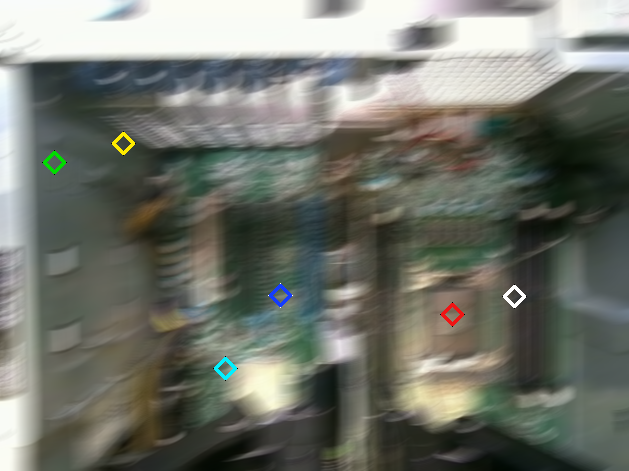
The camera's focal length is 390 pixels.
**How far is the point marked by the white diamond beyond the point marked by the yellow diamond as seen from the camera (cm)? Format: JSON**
{"estimate_cm": 5.4}

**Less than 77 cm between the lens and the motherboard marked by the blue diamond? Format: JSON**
{"estimate": true}

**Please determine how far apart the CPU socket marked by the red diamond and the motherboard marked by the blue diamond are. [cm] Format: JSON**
{"estimate_cm": 14.1}

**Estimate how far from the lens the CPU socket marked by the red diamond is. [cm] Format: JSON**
{"estimate_cm": 31.5}

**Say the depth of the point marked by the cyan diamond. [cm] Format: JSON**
{"estimate_cm": 31.5}

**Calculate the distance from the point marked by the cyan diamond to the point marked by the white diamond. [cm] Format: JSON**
{"estimate_cm": 24.3}

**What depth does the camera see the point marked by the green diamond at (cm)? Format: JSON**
{"estimate_cm": 18.7}

